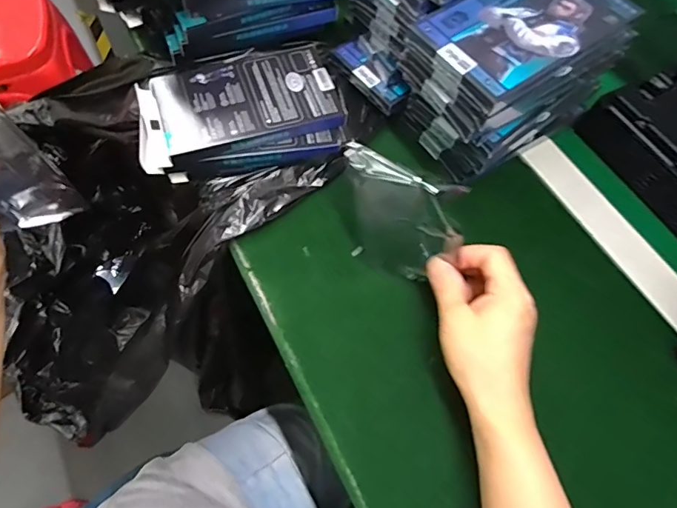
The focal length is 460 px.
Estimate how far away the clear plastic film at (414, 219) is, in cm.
37.2
